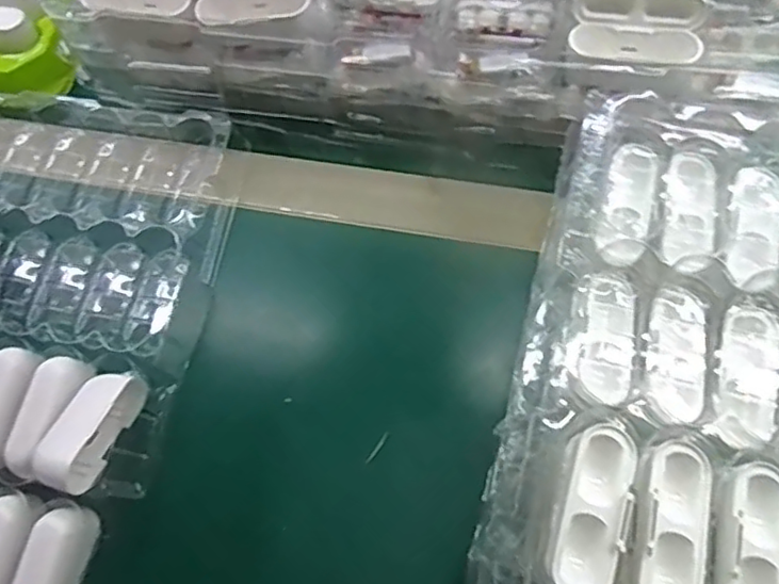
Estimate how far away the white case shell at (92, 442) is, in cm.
33.7
